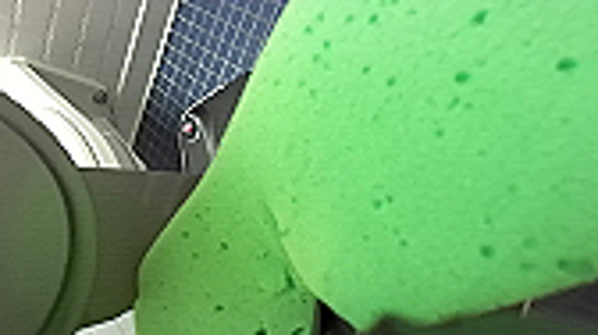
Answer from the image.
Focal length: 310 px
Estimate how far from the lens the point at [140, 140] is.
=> 121.4cm
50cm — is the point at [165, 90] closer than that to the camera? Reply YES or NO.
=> NO
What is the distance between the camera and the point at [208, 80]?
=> 100.2cm
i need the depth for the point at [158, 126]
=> 115.0cm
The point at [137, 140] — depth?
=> 122.3cm
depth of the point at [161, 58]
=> 112.4cm
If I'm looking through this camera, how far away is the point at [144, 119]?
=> 119.9cm
